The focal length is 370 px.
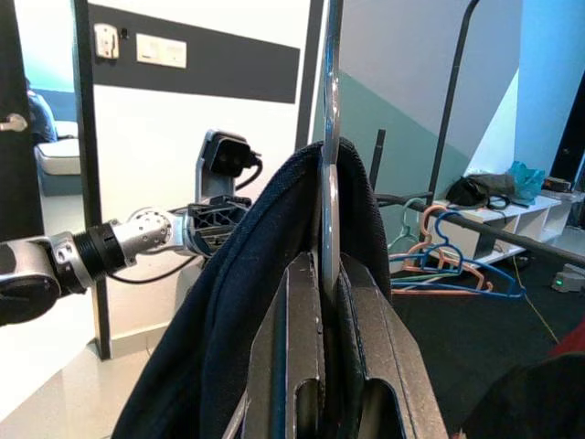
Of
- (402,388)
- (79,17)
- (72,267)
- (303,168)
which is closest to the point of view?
(402,388)

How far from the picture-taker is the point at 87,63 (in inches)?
36.76

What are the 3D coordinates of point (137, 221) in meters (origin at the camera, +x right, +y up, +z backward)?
(-0.165, -0.006, -0.391)

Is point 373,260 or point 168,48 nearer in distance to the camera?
point 373,260

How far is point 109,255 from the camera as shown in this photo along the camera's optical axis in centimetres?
37.3

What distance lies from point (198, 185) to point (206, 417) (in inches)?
12.06

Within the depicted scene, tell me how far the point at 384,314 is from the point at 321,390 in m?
0.020

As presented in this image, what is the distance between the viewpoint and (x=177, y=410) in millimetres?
133

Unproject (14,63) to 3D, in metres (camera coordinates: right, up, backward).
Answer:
(-0.690, 0.379, -0.908)

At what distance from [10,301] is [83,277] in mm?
61

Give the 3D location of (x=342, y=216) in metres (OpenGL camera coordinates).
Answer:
(0.015, 0.000, -0.114)

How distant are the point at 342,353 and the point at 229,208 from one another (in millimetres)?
307

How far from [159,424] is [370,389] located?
0.346 ft

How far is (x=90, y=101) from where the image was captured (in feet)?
3.109

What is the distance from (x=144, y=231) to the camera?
38.6cm

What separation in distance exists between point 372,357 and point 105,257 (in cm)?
36.7

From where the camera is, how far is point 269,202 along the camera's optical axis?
4.39 inches

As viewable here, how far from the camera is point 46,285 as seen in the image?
33.1 cm

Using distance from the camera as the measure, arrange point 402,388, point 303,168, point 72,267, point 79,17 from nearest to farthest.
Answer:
point 402,388 → point 303,168 → point 72,267 → point 79,17

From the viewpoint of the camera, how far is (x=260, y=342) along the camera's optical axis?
0.073 metres

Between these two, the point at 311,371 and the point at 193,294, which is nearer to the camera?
the point at 311,371

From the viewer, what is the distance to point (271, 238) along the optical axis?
111 mm

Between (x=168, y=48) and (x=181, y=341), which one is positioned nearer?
(x=181, y=341)
